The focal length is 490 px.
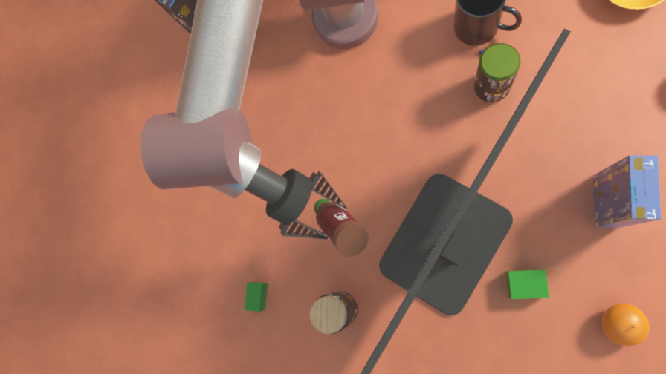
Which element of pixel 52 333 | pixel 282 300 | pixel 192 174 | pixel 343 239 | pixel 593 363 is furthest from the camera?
pixel 52 333

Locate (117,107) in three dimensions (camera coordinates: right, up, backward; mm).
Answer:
(-476, 175, -1095)

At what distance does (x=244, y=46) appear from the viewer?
2.008ft

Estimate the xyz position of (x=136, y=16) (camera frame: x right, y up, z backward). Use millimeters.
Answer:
(-446, 387, -1121)

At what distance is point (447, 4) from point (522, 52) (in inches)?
6.82

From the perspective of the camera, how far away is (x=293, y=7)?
3.426 ft

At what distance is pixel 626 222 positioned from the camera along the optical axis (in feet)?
2.466

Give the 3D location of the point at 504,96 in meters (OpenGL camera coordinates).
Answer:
(0.314, 0.167, -0.906)

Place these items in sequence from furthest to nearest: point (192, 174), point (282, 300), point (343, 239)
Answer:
point (282, 300) → point (343, 239) → point (192, 174)

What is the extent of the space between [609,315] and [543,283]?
0.107m

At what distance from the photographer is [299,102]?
3.312 feet

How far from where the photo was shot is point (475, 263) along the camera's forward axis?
883mm

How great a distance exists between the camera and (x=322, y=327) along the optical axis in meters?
0.815

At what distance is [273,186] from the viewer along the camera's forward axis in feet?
2.214

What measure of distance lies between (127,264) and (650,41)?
43.15 inches

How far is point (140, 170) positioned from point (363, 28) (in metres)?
0.555

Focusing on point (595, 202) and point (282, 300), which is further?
point (282, 300)

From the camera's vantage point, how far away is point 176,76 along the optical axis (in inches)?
42.39

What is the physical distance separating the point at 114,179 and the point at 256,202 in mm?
330

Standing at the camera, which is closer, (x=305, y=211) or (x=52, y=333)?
(x=305, y=211)

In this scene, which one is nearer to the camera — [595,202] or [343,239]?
[343,239]

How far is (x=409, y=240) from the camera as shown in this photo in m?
0.913

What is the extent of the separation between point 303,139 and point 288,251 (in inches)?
8.88
